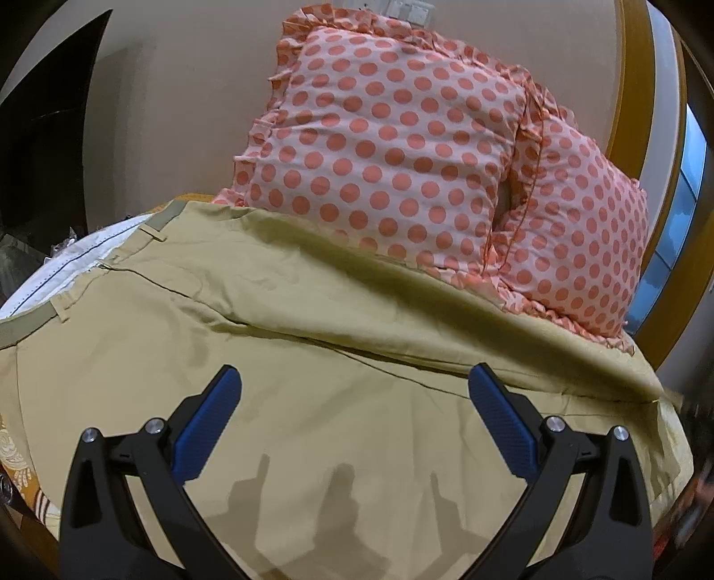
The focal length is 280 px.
distance from camera to the spot at pixel (x=534, y=196) (centimetres): 41.2
sensor-to-spot at pixel (x=327, y=283) distance (centimetres): 32.4
sensor-to-spot at pixel (x=173, y=468) distance (centimetres): 5.2
the spot at pixel (x=296, y=189) camera range (centimetres): 38.2
depth of the spot at pixel (x=217, y=430) (centimetres): 8.2
the spot at pixel (x=218, y=229) depth (centimetres): 37.2
